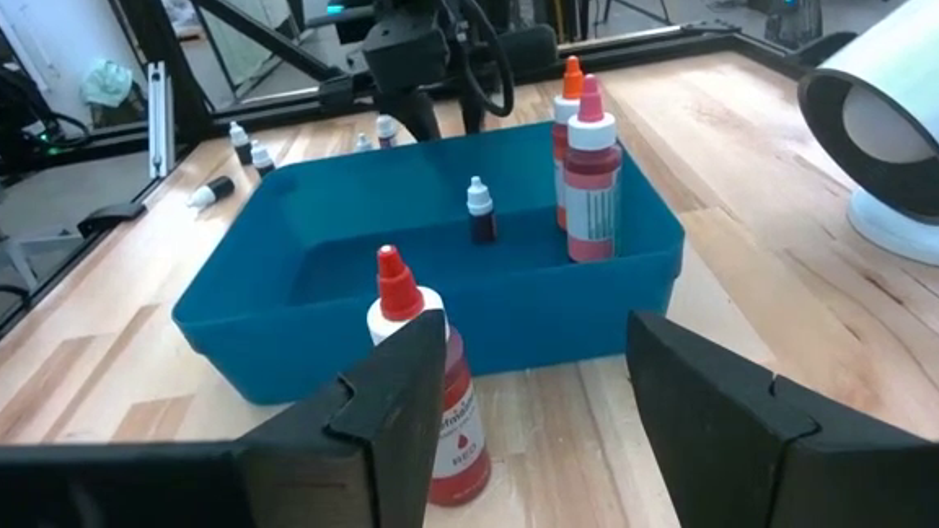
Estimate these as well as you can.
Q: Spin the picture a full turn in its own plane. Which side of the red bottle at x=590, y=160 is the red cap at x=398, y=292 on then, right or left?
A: left
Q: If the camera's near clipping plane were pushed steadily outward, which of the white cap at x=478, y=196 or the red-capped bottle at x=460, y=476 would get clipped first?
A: the red-capped bottle
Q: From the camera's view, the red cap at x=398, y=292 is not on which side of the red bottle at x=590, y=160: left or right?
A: right
